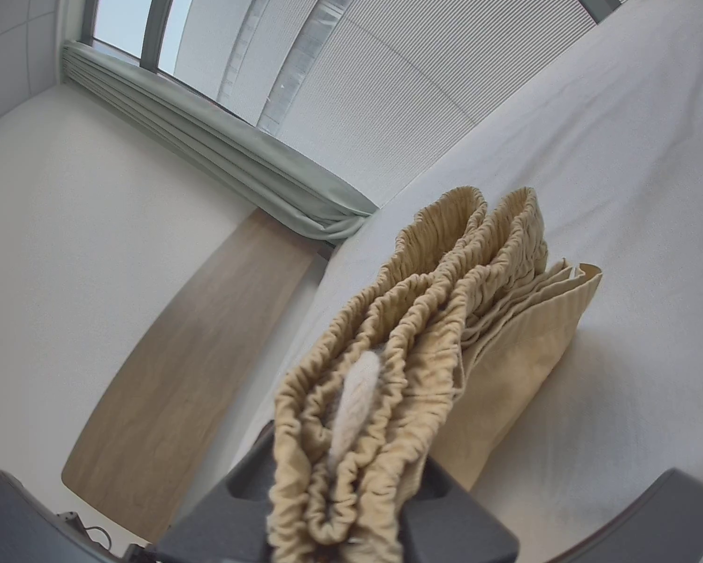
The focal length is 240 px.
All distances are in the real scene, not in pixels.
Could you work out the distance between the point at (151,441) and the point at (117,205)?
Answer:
100.4 centimetres
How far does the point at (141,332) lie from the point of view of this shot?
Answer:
68.1 centimetres
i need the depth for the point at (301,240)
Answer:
121.6 centimetres
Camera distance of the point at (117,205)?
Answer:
80.2 centimetres
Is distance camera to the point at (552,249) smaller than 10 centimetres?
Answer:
No
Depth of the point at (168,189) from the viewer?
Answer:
98.0 centimetres
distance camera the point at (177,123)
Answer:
90.1 centimetres
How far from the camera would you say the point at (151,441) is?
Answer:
53.6 centimetres
